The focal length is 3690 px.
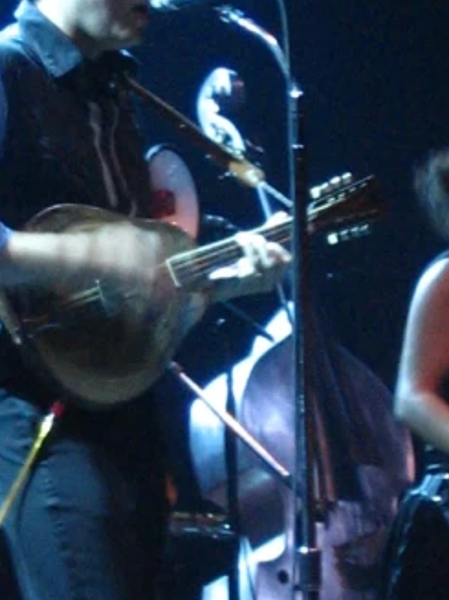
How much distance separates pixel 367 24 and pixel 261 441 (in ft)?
10.0

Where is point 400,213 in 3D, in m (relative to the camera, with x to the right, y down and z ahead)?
(0.60, -0.29, 12.60)

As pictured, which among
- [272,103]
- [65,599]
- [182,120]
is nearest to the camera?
[65,599]

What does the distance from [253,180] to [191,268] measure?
52cm

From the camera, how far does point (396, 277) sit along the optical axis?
12.7 m

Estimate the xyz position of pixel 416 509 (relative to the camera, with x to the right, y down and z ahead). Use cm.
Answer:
(45, 49, 865)

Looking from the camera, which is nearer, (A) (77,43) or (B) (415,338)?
(A) (77,43)

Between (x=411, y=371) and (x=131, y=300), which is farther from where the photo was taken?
(x=411, y=371)

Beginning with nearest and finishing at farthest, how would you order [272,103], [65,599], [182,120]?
[65,599] → [182,120] → [272,103]

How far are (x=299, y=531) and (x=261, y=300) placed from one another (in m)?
5.20

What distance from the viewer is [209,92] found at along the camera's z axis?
8.23 meters

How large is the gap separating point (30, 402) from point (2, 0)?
5068mm

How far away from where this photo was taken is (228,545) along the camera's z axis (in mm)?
9410

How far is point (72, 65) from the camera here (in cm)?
732

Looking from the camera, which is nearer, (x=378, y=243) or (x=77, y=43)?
(x=77, y=43)

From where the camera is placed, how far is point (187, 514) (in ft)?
30.5

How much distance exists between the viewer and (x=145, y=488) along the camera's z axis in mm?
6947

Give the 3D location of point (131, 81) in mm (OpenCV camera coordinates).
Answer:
(-191, -447, 7552)

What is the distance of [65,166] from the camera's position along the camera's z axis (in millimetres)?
7182

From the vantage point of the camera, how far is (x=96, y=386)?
6.82 metres

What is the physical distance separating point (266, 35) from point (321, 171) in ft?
16.0

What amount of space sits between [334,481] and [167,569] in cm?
67

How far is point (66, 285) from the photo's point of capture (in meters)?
6.92
